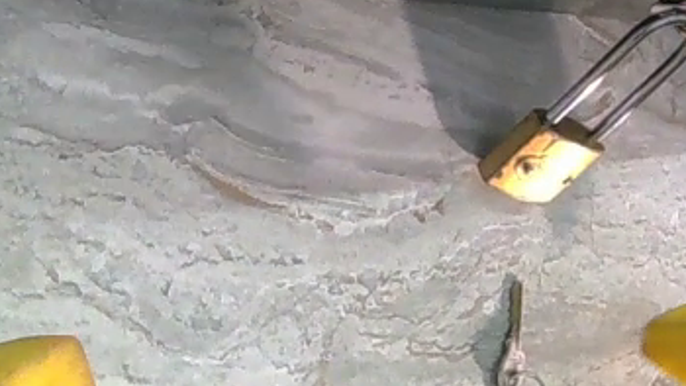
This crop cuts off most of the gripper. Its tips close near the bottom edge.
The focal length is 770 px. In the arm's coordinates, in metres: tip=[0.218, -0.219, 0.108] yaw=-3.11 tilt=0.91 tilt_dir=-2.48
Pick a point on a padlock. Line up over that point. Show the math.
Padlock: at (549, 147)
Spot straight below the gripper: (144, 266)
Gap right in the image ≈ 0.106 m
Gap up in the image ≈ 0.022 m
Image right, in the arm's axes = (cos(yaw), sin(yaw)) = (cos(-3.11), sin(-3.11)) = (-1.000, -0.032)
Image up, in the arm's axes = (-sin(yaw), cos(yaw)) = (0.032, -1.000)
Move = gap right * image right + gap up * image up = 0.106 * (-1.000, -0.032) + 0.022 * (0.032, -1.000) = (-0.105, -0.025) m
Target = tip + move = (0.218, -0.219) + (-0.105, -0.025) = (0.113, -0.244) m
Distance to move = sqrt((-0.105)^2 + (-0.025)^2) = 0.108 m
Lined up to begin with (within 0.02 m)? 0.108 >= 0.02, so no
